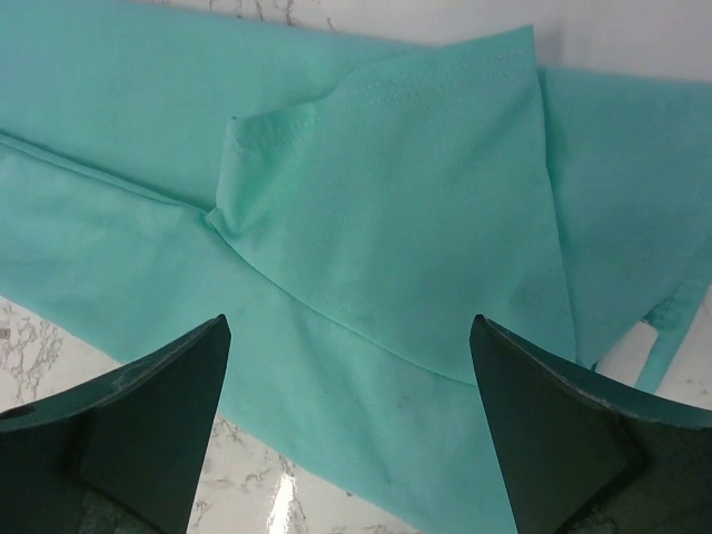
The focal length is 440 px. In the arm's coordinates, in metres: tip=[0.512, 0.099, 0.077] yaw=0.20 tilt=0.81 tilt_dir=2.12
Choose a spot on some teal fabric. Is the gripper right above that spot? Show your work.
Teal fabric: at (349, 195)
Where the gripper would land: (394, 297)
Gap right in the image ≈ -0.021 m
Gap up in the image ≈ 0.048 m
Image right, in the arm's axes = (cos(yaw), sin(yaw)) = (cos(0.20), sin(0.20)) = (0.980, 0.199)
Image up, in the arm's axes = (-sin(yaw), cos(yaw)) = (-0.199, 0.980)
Move = gap right * image right + gap up * image up = -0.021 * (0.980, 0.199) + 0.048 * (-0.199, 0.980) = (-0.030, 0.043) m
Goal = tip + move = (0.512, 0.099) + (-0.030, 0.043) = (0.482, 0.142) m
Distance to move = sqrt((-0.030)^2 + 0.043^2) = 0.052 m
Lined up (within 0.02 m)? 0.052 >= 0.02, so no
